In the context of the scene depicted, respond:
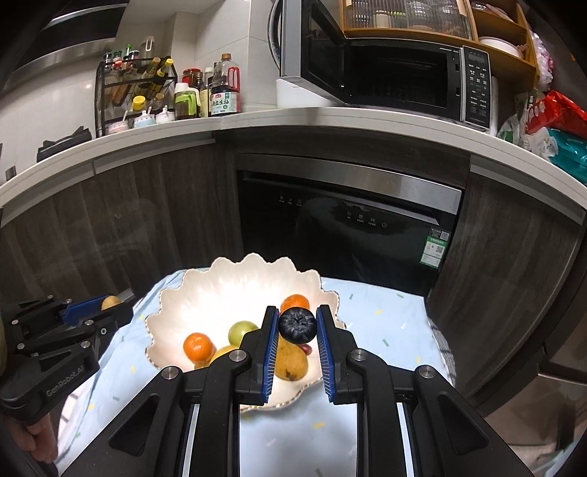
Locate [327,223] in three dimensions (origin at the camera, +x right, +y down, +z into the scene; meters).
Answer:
(0.073, -0.071, 0.532)

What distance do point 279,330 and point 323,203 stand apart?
0.435 m

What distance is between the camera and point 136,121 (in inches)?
20.92

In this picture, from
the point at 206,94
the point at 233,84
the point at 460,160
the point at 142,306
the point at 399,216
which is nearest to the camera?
the point at 460,160

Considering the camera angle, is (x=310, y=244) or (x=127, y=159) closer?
(x=127, y=159)

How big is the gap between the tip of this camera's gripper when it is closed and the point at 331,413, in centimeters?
19.8

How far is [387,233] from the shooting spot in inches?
17.95

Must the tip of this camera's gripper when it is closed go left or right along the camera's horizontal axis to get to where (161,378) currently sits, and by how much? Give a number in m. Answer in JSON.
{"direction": "left", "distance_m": 0.047}

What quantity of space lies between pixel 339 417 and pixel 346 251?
38.5 centimetres

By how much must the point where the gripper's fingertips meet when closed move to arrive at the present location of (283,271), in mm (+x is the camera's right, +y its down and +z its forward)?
(-26, -5, 266)

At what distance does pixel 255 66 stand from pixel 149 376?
0.926m

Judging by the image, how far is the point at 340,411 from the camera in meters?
0.232

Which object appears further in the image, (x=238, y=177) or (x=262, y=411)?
(x=238, y=177)

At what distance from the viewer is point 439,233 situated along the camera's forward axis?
38.4cm

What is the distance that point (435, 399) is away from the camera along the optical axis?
4.8cm

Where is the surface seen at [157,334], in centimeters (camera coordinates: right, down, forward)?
(-19.9, 11.7, 26.5)

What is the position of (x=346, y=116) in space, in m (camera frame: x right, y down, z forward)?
(0.092, -0.256, 0.362)

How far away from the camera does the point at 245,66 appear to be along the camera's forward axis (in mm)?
578

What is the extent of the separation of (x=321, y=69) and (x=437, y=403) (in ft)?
1.607

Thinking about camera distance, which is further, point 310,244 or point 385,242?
point 310,244

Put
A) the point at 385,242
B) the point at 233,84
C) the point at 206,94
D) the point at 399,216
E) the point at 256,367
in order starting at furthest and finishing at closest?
the point at 206,94
the point at 233,84
the point at 385,242
the point at 399,216
the point at 256,367

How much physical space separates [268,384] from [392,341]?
31.7 centimetres

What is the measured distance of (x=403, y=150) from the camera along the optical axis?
1.176 feet

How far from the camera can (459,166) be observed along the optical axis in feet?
1.008

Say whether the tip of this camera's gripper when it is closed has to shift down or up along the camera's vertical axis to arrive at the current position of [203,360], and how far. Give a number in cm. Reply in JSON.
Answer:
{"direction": "down", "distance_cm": 11.0}

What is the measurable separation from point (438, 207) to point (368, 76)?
1.485ft

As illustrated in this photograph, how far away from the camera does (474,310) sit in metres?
0.391
